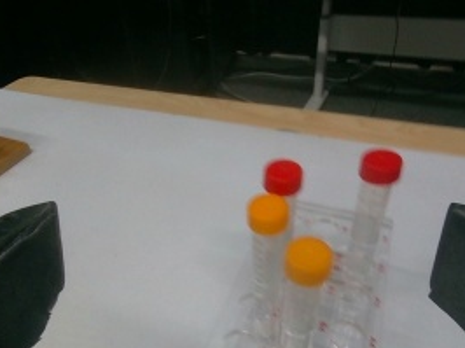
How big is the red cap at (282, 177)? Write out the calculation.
Physical size ≈ 1.9 cm
Edge pixels: (264, 177), (301, 177)
Size in the image = 301 - 264 = 37 px
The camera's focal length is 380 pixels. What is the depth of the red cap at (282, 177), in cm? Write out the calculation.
Distance = focal length × physical size / size in the image = 380 × 1.9 / 37 = 19.5 cm
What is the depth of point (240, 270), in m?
0.31
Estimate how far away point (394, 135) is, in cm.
47.6
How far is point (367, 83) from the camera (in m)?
1.90
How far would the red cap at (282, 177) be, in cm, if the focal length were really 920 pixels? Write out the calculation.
Distance = focal length × physical size / size in the image = 920 × 1.9 / 37 = 47.2 cm
